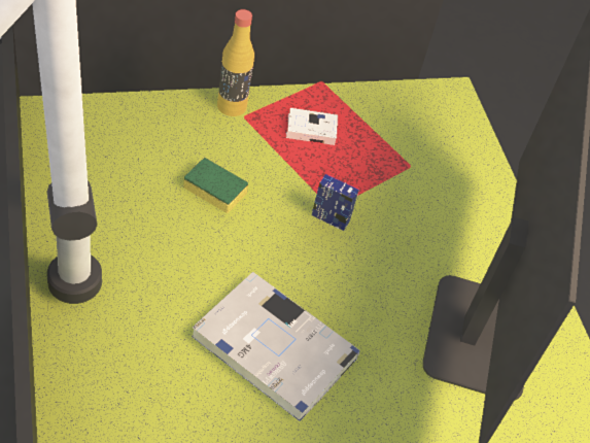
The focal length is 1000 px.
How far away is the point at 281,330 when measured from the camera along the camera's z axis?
1.637 m

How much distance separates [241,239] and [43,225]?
1.146 feet

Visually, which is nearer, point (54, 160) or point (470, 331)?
point (54, 160)

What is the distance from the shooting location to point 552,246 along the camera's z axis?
131.1cm

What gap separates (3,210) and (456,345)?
1.622m

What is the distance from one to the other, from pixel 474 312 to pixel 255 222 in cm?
43.0

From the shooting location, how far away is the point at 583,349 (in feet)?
5.694

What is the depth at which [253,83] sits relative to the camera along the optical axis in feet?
7.761

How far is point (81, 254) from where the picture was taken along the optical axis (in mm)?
1577

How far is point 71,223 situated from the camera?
4.887 ft

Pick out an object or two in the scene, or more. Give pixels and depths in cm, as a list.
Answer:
- monitor [523,256]: 149.6 cm
- book [275,345]: 161.6 cm
- box [312,126]: 196.1 cm

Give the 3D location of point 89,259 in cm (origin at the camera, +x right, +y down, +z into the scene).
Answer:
(-33.4, 6.1, 160.8)

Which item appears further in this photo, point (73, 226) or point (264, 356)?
point (264, 356)

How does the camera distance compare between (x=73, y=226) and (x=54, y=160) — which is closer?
(x=54, y=160)

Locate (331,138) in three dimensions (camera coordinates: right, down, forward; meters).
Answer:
(0.070, -0.162, 1.951)

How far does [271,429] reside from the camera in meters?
1.551

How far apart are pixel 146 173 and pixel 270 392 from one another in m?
0.509

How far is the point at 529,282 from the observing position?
4.564 feet
